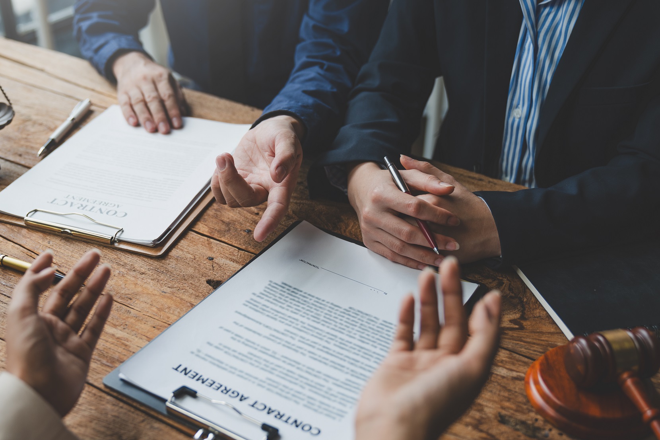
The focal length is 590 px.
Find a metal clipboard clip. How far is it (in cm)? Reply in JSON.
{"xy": [215, 427], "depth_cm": 48.0}
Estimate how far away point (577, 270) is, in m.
0.642
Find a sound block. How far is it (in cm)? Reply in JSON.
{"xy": [583, 403], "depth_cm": 48.5}
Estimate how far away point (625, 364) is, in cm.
47.0
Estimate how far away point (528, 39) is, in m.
0.868
